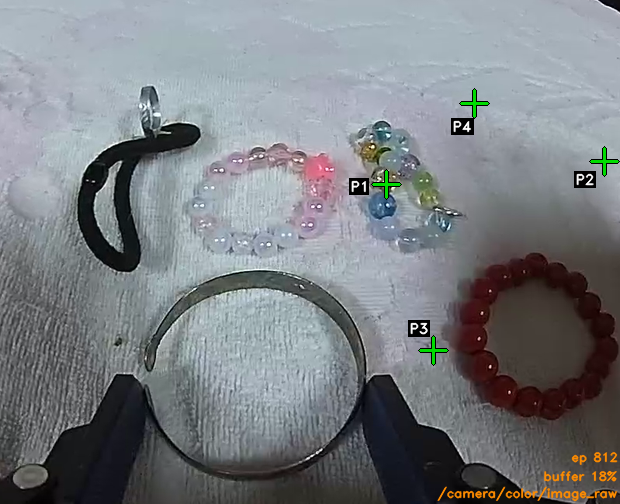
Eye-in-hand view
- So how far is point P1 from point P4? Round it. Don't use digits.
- eight centimetres
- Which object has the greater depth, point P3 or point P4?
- point P4
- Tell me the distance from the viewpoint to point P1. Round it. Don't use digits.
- seventeen centimetres
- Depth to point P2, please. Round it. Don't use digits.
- twenty-one centimetres
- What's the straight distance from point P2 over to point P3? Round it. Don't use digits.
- sixteen centimetres
